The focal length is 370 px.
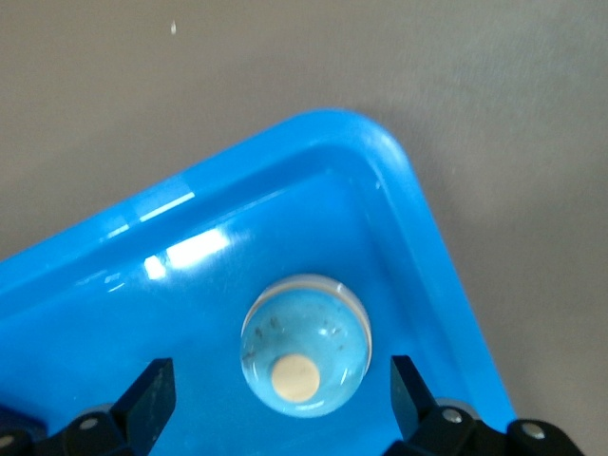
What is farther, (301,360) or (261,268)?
(261,268)

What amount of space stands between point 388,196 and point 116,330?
0.541 ft

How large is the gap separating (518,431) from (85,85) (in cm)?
23.5

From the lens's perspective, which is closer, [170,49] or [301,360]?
[301,360]

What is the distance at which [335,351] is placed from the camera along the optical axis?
0.15 metres

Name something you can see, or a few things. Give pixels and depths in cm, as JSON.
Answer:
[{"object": "glossy blue bell", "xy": [305, 346], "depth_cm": 15.3}]

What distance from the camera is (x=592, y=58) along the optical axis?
0.16 m

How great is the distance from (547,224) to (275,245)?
13.0 centimetres

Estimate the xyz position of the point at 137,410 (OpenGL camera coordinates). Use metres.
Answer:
(-0.054, -0.058, -0.117)

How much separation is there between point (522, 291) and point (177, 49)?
0.682 ft

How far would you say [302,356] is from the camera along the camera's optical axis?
15.0cm

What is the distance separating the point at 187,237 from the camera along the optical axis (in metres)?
0.19

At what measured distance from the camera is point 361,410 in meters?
0.19

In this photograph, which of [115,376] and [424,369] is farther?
[115,376]

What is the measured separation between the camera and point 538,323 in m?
0.18

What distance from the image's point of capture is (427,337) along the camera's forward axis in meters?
0.17

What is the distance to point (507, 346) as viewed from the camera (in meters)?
0.18

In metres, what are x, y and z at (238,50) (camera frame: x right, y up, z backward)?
(-0.033, 0.088, -0.179)
